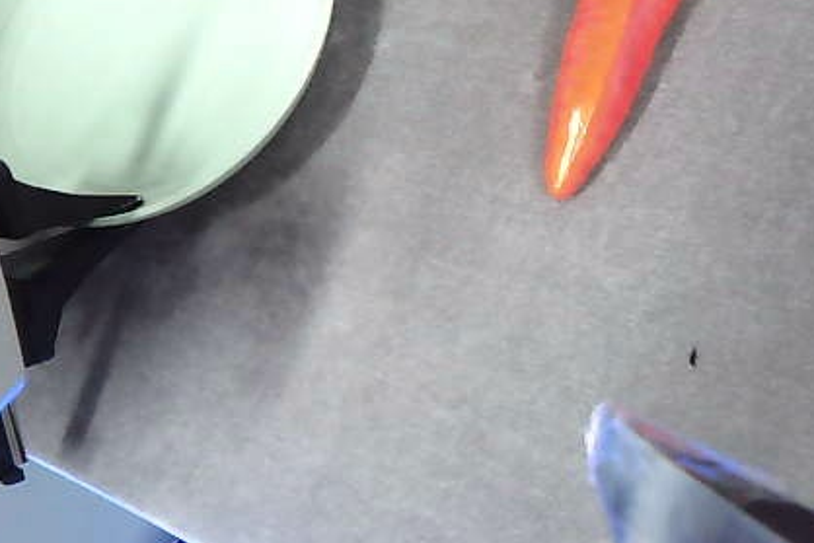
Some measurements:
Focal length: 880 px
To move the green plate at (139, 43) away from the middle of the image, do I slide it right or left?
(1) left
(2) right
1
Trimming one side off the image so that the part of the green plate at (139, 43) is cut out, which side goes, the right or left?
(1) left
(2) right
1
